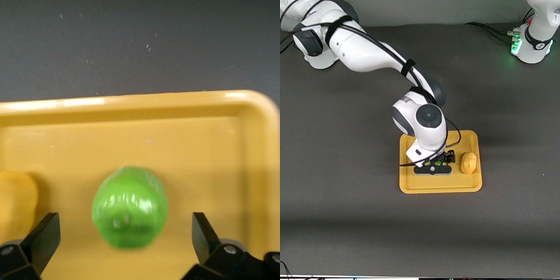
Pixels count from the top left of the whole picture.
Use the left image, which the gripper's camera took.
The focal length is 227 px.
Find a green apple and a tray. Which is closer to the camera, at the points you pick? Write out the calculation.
Green apple: at (130, 207), depth ~ 19.1 cm
Tray: at (123, 122), depth ~ 25.8 cm
Depths: 19.1 < 25.8
Closer to the camera: green apple
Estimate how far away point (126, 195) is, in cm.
19.5
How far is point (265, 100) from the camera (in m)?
0.221
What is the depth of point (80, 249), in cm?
26.5
